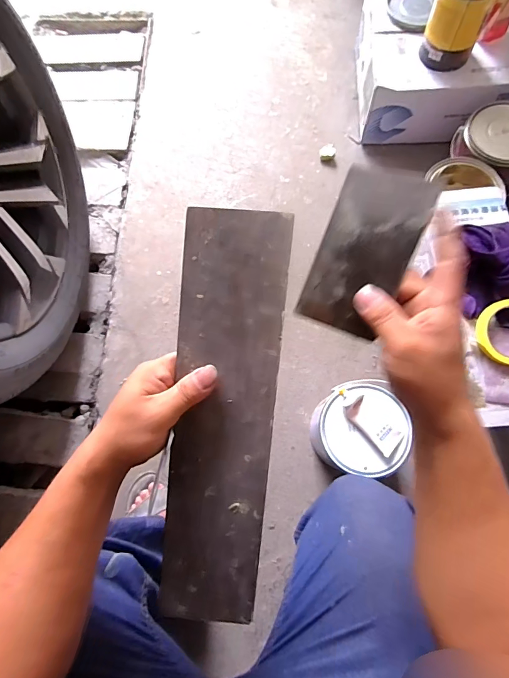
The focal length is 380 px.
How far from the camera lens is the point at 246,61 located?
1114 millimetres

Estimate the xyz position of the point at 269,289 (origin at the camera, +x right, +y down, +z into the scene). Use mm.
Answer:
(12, -41, 316)

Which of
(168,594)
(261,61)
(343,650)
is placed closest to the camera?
(168,594)

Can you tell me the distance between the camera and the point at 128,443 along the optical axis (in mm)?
302

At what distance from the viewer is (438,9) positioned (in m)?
0.776

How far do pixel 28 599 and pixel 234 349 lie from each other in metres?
0.237

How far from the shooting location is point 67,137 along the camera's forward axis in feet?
2.790

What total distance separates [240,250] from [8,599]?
31.0cm

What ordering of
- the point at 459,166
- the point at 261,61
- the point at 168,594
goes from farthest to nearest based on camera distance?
1. the point at 261,61
2. the point at 459,166
3. the point at 168,594

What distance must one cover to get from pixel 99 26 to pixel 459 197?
1.276 meters

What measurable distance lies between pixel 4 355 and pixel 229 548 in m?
0.523

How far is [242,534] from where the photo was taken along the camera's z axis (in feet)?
1.136

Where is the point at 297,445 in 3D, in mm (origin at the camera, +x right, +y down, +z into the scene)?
(90, 225, 805)

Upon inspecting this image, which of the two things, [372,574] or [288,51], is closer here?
[372,574]

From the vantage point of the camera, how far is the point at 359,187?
30.1cm

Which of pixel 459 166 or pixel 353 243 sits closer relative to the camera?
pixel 353 243

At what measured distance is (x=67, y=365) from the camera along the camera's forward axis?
0.907 meters

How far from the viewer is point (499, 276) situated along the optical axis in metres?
0.575

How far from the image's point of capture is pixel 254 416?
1.088 ft

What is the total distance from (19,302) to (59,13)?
3.752 feet

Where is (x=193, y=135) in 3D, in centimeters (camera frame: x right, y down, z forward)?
(-16.6, -55.4, 103.8)

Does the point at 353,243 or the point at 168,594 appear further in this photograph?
the point at 168,594

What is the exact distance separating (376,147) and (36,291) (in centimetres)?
88.7
